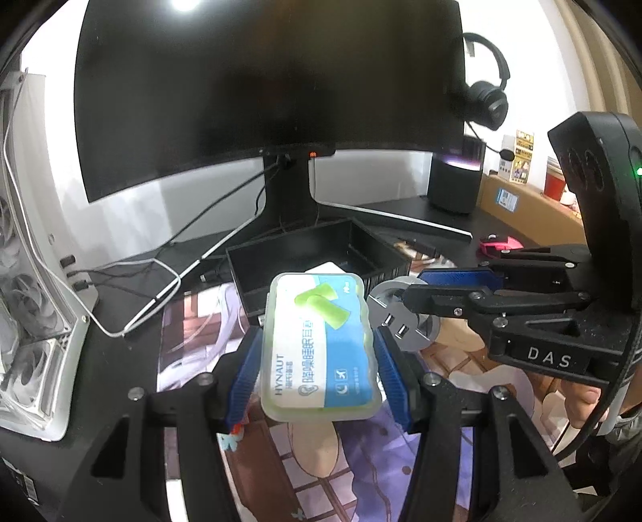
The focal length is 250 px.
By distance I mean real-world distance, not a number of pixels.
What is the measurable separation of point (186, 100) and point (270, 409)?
29.8 cm

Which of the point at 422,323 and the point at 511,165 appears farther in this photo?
the point at 511,165

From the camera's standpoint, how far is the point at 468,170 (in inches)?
18.36

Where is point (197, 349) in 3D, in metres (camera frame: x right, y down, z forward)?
(-0.137, 0.093, 0.242)

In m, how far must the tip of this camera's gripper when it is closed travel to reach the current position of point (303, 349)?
0.026

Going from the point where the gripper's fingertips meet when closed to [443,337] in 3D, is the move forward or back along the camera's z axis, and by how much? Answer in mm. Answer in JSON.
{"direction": "forward", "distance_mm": 119}

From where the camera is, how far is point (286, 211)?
48.5cm

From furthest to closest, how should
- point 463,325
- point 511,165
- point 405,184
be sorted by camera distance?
point 405,184, point 511,165, point 463,325

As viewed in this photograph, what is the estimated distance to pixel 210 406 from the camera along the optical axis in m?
0.065

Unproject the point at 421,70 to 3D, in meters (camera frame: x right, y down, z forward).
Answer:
(0.160, -0.307, 0.269)

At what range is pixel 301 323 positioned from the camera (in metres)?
0.116

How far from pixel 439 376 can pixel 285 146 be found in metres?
0.290

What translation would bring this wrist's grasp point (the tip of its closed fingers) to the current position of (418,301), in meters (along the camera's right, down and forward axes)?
(0.060, -0.014, 0.008)

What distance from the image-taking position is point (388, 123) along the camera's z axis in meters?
0.306

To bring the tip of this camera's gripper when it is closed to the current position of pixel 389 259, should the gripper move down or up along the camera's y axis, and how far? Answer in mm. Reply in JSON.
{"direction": "up", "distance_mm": 43}

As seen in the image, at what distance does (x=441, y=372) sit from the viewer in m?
0.212

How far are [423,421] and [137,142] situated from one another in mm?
339

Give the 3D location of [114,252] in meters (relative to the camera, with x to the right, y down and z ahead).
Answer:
(-0.586, -0.040, 0.527)

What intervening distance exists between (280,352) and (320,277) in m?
0.049

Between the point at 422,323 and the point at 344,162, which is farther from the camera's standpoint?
the point at 344,162

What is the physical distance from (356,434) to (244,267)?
0.224 metres

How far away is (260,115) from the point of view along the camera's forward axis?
24.5 centimetres

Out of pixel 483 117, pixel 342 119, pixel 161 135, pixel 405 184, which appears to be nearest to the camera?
pixel 161 135

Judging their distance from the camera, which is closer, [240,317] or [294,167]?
[240,317]

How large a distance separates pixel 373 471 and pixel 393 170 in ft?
2.577

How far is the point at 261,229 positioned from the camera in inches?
18.37

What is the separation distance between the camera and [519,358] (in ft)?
0.220
